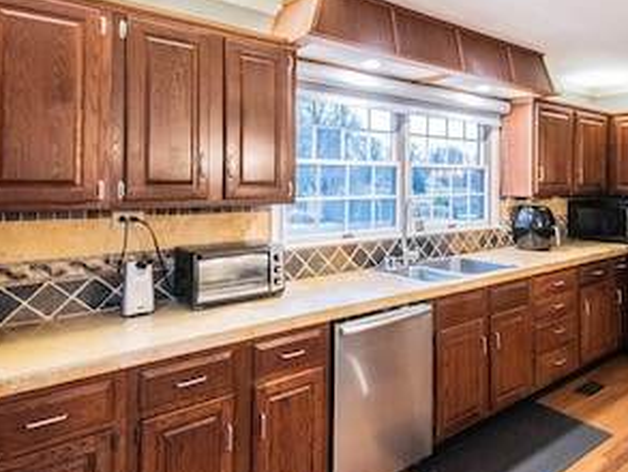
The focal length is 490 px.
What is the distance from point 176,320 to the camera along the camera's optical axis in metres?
2.06

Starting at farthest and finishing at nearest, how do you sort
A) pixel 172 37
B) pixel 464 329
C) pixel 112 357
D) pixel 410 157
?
pixel 410 157 → pixel 464 329 → pixel 172 37 → pixel 112 357

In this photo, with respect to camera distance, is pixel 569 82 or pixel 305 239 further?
pixel 569 82

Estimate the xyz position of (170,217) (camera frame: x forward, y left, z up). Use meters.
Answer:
(2.43, 0.64, 0.10)

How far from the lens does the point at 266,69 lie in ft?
7.62

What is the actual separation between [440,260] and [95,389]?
233 cm

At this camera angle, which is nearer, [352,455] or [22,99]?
[22,99]

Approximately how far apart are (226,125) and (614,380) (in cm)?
324

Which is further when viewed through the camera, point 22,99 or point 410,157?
point 410,157

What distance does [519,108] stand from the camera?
3.57 metres

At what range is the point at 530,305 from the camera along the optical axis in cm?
298

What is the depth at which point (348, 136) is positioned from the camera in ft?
9.93

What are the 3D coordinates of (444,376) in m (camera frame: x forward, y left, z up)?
(2.56, -0.72, -0.74)

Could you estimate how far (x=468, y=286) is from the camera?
2.62 m

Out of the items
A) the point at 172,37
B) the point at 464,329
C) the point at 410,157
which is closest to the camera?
the point at 172,37

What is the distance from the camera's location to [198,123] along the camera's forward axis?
7.15 ft

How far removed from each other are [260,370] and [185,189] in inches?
32.1

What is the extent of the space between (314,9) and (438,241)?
72.1 inches

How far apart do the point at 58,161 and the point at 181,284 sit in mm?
707

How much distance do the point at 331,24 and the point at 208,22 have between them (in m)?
0.58

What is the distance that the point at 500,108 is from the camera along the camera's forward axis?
3560 millimetres

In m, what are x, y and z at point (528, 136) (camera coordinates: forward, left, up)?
(3.52, -1.69, 0.78)

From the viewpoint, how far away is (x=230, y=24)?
2.37 metres
